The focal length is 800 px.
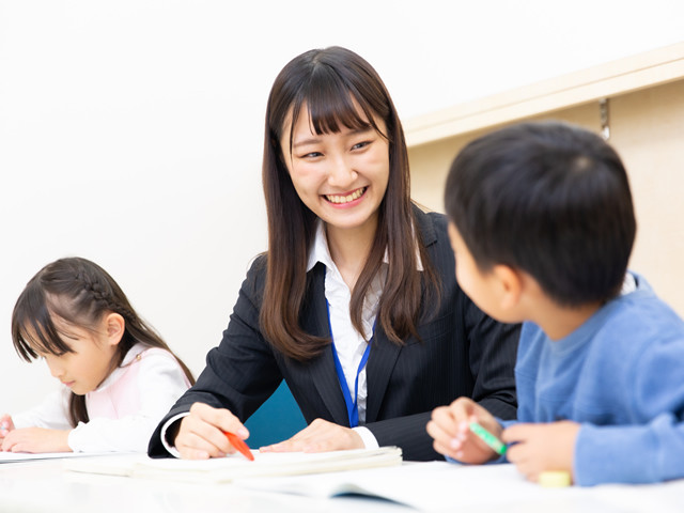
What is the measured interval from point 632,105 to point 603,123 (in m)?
0.09

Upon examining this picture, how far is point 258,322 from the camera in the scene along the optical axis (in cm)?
155

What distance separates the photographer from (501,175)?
74 cm

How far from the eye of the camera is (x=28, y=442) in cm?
167

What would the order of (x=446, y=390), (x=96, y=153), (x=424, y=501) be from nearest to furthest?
(x=424, y=501) < (x=446, y=390) < (x=96, y=153)

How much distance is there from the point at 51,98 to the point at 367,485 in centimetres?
224

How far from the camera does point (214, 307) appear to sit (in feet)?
9.58

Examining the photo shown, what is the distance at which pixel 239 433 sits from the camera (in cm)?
111

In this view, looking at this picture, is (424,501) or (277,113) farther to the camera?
(277,113)

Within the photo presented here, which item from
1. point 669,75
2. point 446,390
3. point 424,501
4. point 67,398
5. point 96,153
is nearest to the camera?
point 424,501

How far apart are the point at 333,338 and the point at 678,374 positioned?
82 centimetres

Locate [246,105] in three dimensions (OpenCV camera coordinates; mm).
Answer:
(-364, -575, 3047)

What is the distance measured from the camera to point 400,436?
1188 mm

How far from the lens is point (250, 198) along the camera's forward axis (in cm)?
305

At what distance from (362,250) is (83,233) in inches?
55.2

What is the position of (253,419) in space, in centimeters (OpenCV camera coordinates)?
(-20, 38, 185)

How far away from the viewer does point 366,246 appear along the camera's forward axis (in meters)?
1.55

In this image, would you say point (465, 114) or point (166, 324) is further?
point (166, 324)

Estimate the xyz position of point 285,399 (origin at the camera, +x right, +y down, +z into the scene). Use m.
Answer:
(-0.13, 0.32, 1.79)

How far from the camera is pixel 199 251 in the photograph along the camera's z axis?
9.49 feet

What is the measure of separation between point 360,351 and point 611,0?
1.46 m

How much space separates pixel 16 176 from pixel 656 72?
1.89 metres

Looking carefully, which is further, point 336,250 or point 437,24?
point 437,24
